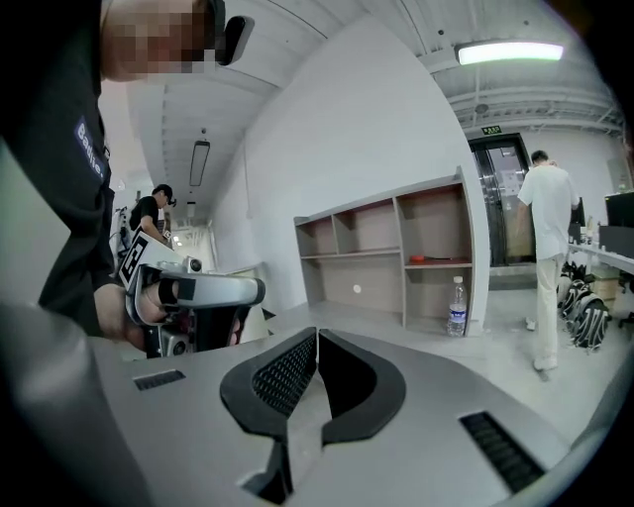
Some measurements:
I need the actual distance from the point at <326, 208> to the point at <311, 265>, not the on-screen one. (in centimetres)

The point at <326, 208> and the point at <311, 265> are 38.0 cm apart.

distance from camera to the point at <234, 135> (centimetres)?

Relative to the camera, the point at <234, 135> sits at a depth of 153.0 cm.

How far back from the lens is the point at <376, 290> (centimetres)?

The point at <376, 290> has a depth from the camera of 74.2 cm.

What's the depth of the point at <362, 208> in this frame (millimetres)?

Looking through the camera, the point at <362, 208> is about 658 mm away.

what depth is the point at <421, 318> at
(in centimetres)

The point at <421, 318> has a depth from the camera of 56.6 cm.

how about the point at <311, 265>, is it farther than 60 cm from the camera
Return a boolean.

true

